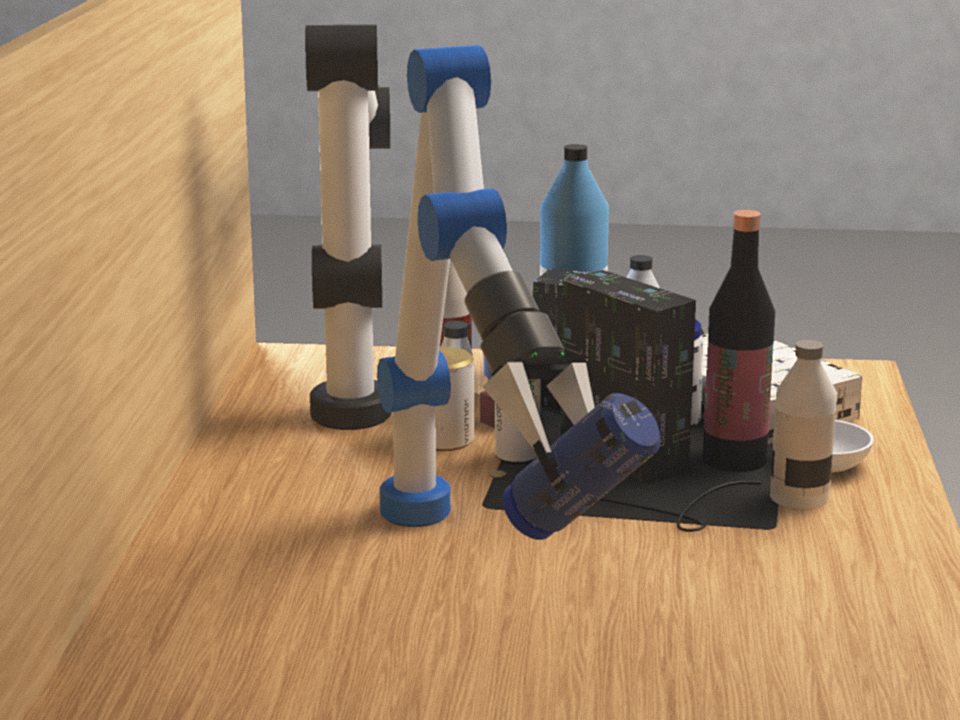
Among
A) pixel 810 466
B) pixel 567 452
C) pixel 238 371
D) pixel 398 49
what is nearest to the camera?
pixel 567 452

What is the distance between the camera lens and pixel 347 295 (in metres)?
2.199

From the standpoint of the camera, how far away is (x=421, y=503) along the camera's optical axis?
196.8cm

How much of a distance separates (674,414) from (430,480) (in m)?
0.300

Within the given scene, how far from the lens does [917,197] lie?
561.2 centimetres

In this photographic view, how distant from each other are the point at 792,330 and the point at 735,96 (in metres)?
1.091

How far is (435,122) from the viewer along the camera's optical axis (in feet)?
5.541

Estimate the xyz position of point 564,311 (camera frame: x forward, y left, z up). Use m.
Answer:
(2.135, -0.099, 0.057)

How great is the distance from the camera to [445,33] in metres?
5.584

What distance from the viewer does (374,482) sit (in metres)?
2.095

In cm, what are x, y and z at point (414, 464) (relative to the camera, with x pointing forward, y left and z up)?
(197.0, 7.1, -11.3)

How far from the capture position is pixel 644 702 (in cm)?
163.2

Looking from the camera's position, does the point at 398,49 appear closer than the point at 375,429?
No

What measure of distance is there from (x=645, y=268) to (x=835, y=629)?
759 mm

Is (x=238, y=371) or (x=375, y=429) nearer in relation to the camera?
(x=375, y=429)

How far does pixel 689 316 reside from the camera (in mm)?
2052

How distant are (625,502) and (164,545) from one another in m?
0.508

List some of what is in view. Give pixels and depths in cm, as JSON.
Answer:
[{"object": "jar", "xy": [582, 467], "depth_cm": 150.2}]
